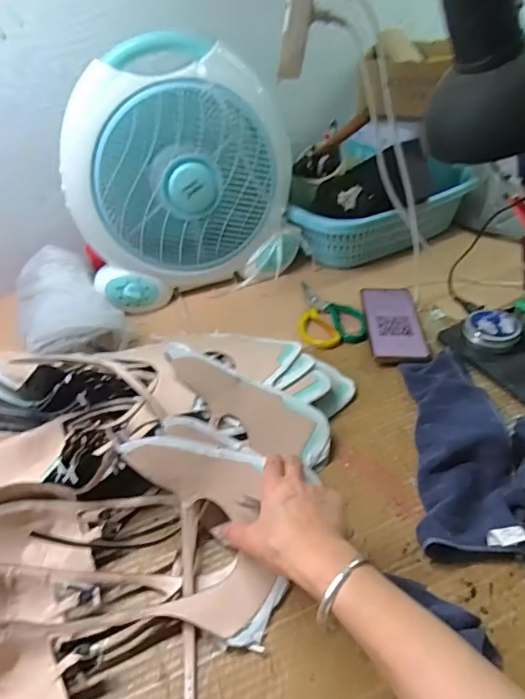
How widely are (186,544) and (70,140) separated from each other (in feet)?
1.812

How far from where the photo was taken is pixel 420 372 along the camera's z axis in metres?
0.646

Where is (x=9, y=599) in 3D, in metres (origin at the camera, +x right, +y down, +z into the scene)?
(-0.231, 0.228, 0.461)

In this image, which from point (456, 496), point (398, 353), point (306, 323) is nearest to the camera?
point (456, 496)

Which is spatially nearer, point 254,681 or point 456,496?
point 254,681

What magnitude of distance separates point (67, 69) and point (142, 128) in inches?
7.69

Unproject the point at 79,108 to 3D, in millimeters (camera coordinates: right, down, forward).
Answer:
(-244, -321, 672)

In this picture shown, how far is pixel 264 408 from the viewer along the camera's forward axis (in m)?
0.570

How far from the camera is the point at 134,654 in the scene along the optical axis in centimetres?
43.1

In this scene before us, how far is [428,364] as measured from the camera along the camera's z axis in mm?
651

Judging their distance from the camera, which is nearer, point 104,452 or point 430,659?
point 430,659

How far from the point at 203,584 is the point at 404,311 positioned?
46.7 cm

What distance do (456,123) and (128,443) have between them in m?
0.461

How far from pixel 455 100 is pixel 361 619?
483 mm

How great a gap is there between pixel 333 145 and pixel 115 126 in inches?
13.85

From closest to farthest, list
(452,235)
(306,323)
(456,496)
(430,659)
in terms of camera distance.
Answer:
(430,659) < (456,496) < (306,323) < (452,235)

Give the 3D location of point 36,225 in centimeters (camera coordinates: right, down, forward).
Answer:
(-41.5, -22.8, 92.8)

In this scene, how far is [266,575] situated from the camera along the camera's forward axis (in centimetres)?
46.4

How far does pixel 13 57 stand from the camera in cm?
75.4

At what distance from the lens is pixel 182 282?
0.874 m

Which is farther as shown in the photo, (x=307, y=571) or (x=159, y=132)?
(x=159, y=132)

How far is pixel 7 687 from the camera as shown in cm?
40.3

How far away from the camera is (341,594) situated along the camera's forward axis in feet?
1.140
